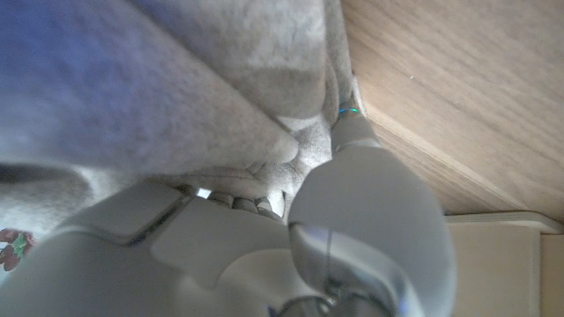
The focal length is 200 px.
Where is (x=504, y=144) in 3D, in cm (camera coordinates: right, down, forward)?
(16.7, -1.4, 14.8)

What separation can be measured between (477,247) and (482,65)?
0.607ft

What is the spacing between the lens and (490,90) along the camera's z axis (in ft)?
0.41

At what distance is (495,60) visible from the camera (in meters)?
0.11

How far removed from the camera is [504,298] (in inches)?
6.71

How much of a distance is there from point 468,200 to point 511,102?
0.350 feet

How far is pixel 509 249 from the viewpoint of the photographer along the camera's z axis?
183 millimetres

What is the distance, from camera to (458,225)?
235 millimetres

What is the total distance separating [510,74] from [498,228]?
6.27 inches

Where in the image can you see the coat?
(176, 88)

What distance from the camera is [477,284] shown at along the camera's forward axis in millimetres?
193

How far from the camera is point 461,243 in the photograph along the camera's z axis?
0.22m

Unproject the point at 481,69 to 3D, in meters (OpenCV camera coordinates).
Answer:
(0.120, -0.053, 0.118)

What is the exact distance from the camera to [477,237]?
0.696ft
